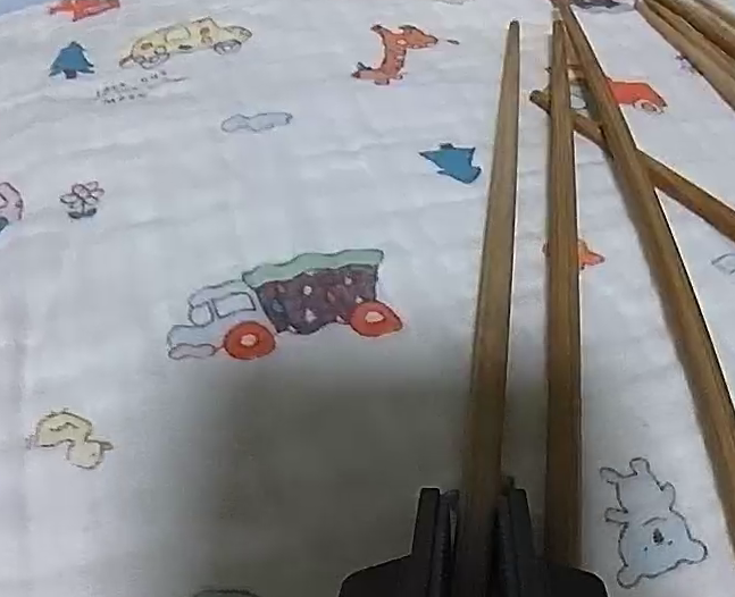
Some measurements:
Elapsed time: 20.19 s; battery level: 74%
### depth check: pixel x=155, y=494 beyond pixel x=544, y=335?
no

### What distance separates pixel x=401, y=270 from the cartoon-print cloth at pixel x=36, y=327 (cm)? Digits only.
9.3

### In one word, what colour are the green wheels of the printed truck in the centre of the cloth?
Red

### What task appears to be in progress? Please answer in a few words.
Picking up wooden chopsticks

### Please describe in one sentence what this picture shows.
Several slender wooden sticks resembling chopsticks lie over a white cloth printed with cartoon vehicles, animals and trees, while a black gripper is visible at the bottom edge.

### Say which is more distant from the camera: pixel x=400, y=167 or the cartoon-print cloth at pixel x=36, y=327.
pixel x=400, y=167

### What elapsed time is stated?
The stated elapsed time is 20.19 s.

